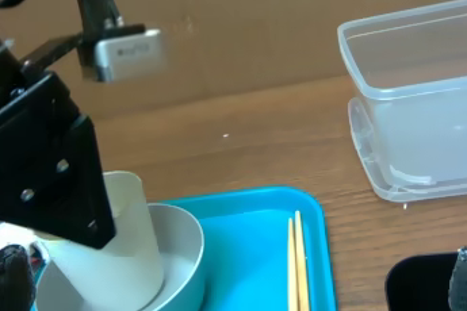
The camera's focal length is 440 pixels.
<question>Which way, left or right, should you tell someone standing in front of the camera and facing it to turn so the round white cup is straight ahead?</question>
<answer>right</answer>
<question>Is less or more of the round white cup found on the photo's left half than on its right half?</question>
<answer>more</answer>
